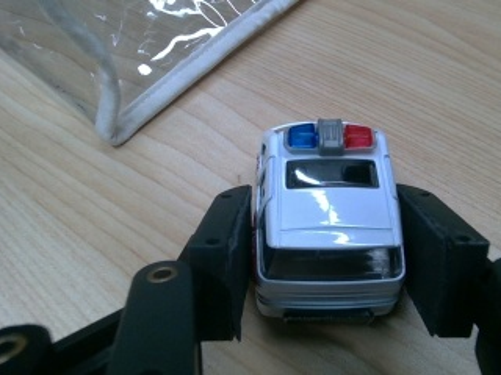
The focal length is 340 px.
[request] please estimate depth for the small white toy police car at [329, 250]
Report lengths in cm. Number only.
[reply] 7.3
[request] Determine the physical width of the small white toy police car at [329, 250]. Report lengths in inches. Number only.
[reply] 1.3
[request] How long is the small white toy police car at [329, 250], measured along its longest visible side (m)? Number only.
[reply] 0.050
